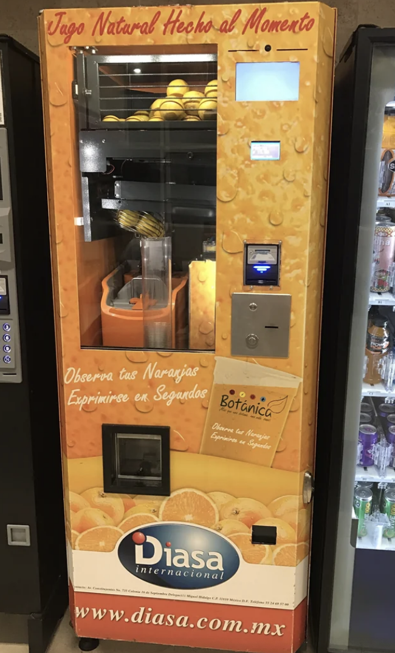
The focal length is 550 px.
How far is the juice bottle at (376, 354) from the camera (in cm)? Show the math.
Endpoints: (378, 314), (373, 385)
True span: about 25.8 cm
Apparent span = sqrt((378 - 373)^2 + (385 - 314)^2) = 71 px
Distance from the camera = focal length * true span / apparent span = 550 * 25.8 / 71 = 199.9 cm
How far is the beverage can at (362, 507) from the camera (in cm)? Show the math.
Endpoints: (364, 484), (360, 537)
True span: about 20.3 cm
Apparent span = sqrt((364 - 360)^2 + (537 - 484)^2) = 53 px
Distance from the camera = focal length * true span / apparent span = 550 * 20.3 / 53 = 210.7 cm
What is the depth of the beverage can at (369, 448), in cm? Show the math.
Endpoints: (368, 424), (368, 467)
True span: about 15.8 cm
Apparent span = 467 - 424 = 43 px
Distance from the camera = focal length * true span / apparent span = 550 * 15.8 / 43 = 202.1 cm
